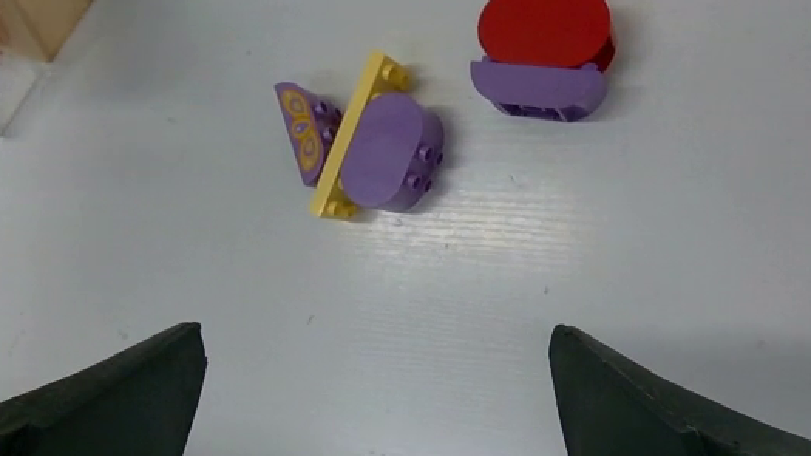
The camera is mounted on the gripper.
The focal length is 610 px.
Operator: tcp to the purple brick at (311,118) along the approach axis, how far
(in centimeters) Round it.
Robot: 20 cm
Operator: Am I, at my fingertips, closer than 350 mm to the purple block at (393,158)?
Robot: Yes
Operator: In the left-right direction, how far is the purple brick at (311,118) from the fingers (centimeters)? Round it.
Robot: Left: 4 cm
